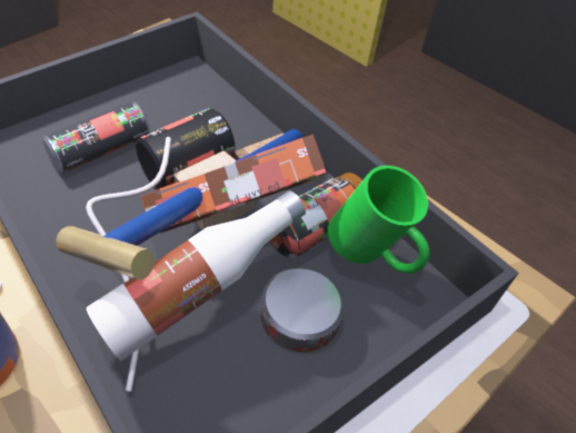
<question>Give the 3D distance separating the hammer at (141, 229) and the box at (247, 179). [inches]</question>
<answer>4.9</answer>
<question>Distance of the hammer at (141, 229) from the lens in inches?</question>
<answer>19.8</answer>
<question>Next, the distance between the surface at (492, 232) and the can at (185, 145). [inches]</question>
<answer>47.8</answer>
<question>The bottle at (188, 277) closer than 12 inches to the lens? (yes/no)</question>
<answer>no</answer>
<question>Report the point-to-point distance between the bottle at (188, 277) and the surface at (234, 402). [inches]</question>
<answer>5.2</answer>
